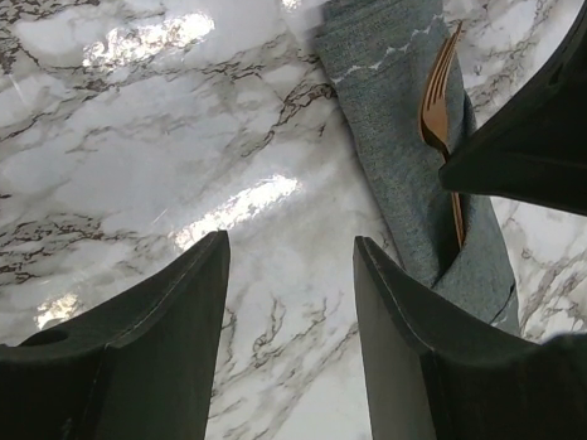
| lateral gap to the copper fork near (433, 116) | right by 0.069 meters |
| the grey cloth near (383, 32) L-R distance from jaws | right by 0.044 meters |
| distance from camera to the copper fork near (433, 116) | 0.249 meters |
